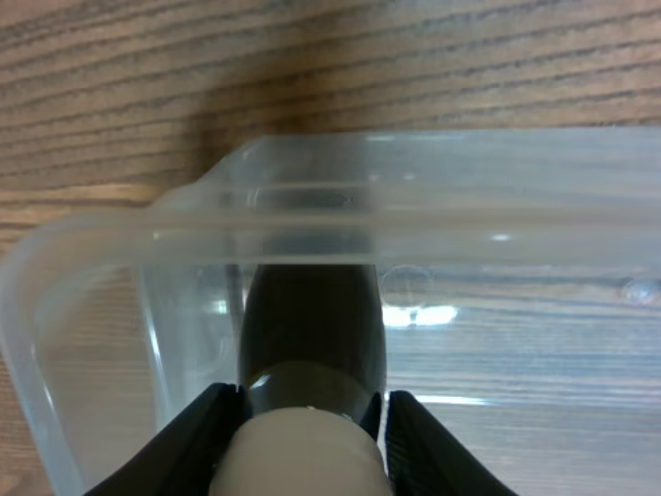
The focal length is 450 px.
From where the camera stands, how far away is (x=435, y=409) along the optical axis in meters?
0.199

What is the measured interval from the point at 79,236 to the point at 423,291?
0.135m

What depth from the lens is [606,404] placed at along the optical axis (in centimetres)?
19.2

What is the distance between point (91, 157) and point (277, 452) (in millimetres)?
132

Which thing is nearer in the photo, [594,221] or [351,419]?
[351,419]

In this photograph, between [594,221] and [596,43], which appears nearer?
[596,43]

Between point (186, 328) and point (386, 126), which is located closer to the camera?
point (386, 126)

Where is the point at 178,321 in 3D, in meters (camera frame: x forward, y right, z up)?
(0.184, -0.064, -0.031)

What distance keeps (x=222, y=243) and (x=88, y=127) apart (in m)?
0.061

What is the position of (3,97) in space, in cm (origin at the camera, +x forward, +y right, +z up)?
(14.8, -11.3, 5.2)

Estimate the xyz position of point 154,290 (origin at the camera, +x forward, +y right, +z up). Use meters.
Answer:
(0.179, -0.072, -0.017)

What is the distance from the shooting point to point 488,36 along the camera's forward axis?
13.4cm

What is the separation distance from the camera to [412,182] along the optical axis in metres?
0.155

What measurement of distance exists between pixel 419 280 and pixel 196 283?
8.7 centimetres

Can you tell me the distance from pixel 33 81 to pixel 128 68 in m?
0.035

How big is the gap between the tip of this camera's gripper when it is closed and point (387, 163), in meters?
0.088

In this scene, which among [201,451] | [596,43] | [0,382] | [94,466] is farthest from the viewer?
[94,466]

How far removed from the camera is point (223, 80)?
143mm

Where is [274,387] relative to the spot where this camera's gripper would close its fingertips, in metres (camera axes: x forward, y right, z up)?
(-0.007, -0.005, 0.007)

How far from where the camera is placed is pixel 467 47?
13.6cm

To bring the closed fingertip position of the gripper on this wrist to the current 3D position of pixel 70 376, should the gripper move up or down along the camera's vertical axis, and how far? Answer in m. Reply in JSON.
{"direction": "down", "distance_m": 0.026}

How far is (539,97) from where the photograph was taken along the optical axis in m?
0.141

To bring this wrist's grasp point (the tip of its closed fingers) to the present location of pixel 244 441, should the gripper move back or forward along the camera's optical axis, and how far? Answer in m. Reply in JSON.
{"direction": "back", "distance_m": 0.020}

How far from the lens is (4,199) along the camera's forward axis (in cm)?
16.4

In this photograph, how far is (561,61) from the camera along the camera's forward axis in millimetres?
136

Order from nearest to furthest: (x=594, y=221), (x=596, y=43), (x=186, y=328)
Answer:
1. (x=596, y=43)
2. (x=594, y=221)
3. (x=186, y=328)

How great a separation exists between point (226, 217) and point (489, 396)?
133 mm
